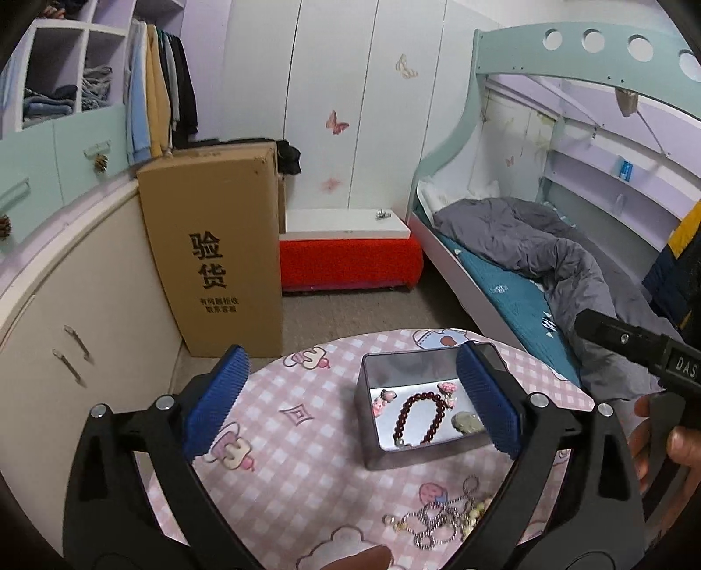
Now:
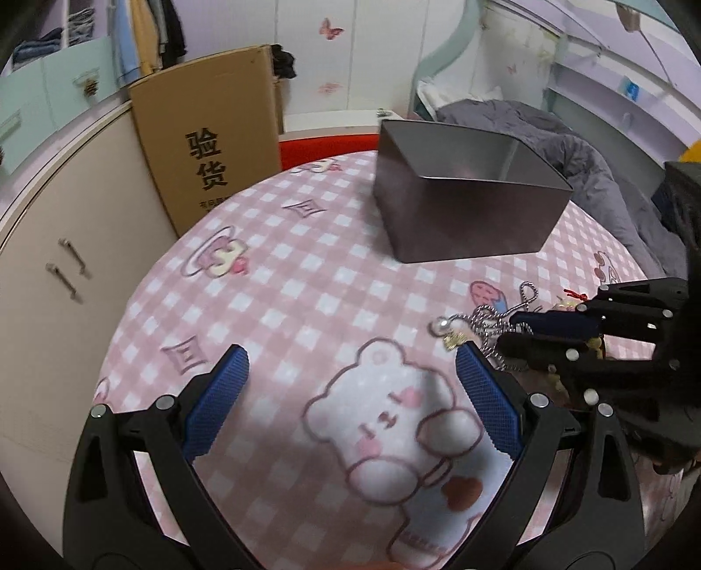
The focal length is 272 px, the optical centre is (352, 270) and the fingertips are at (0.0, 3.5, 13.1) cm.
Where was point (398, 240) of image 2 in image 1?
[368, 453]
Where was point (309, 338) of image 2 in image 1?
[300, 522]
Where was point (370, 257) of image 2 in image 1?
[346, 466]
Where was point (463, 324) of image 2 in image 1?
[409, 517]
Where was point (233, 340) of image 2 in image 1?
[248, 518]
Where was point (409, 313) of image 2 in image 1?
[369, 510]
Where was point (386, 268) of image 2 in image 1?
[357, 476]
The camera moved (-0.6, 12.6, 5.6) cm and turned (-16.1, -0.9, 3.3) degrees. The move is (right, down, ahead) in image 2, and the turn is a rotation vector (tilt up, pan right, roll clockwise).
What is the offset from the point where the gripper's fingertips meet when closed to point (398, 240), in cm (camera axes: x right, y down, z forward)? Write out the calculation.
Same point in image 1: (368, 453)
Lens distortion: too large to triangulate
Depth by eye ~ 17.9 cm
Right of the camera = (x - centre x) * depth / focal length = (398 - 352) * 17.9 / 272 = 3.0 cm
Down from the camera = (y - centre y) * depth / focal length = (240 - 270) * 17.9 / 272 = -2.0 cm
Offset = (right, down, depth) - fingertips = (3.0, -2.0, 17.9) - (0.0, 3.5, 13.1) = (3.0, -5.5, 4.8) cm
Between the fingers? no
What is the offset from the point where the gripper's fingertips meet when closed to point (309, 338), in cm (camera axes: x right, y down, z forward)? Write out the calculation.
Same point in image 1: (300, 522)
Lens distortion: too large to triangulate
Depth by eye ~ 14.6 cm
Right of the camera = (x - centre x) * depth / focal length = (309 - 352) * 14.6 / 272 = -2.3 cm
Down from the camera = (y - centre y) * depth / focal length = (338 - 270) * 14.6 / 272 = 3.6 cm
Offset = (right, down, depth) - fingertips = (-2.3, 3.6, 14.6) - (0.0, 3.5, 13.1) = (-2.3, 0.1, 1.5) cm
Between the fingers? maybe
